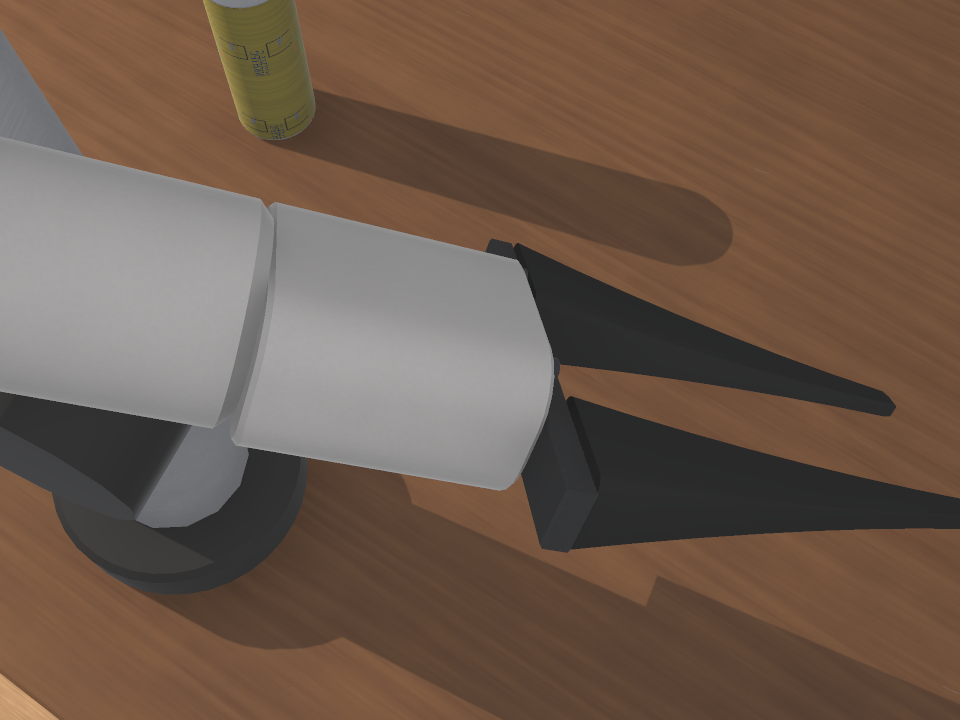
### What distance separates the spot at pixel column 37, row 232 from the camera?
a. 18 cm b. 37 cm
a.

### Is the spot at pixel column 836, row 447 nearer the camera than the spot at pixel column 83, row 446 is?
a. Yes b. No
b.

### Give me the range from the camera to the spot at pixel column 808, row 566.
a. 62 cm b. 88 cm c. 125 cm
a.

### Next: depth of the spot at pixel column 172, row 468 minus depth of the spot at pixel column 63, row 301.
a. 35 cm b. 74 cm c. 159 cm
a.

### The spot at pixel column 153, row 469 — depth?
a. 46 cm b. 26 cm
a.

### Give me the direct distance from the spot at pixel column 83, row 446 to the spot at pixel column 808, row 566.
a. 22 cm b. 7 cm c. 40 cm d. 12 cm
c.

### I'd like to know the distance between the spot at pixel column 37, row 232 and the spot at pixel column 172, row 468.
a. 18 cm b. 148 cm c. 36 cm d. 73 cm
c.

